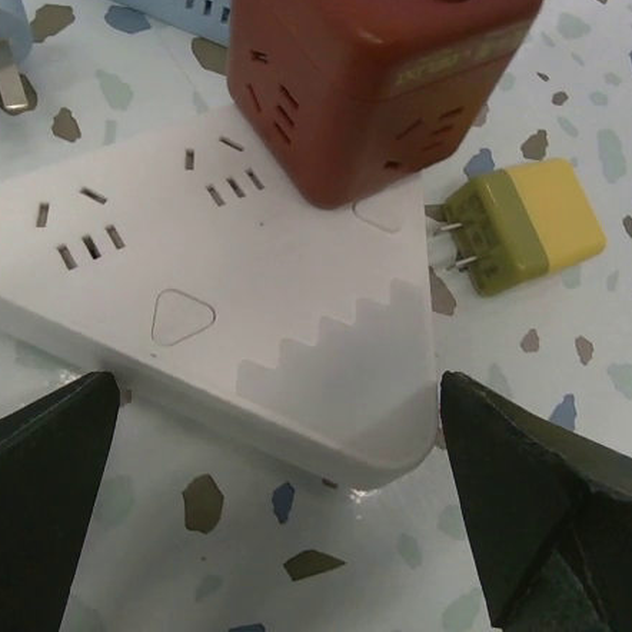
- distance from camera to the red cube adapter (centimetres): 10.4
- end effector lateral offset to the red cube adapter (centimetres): 2.0 right
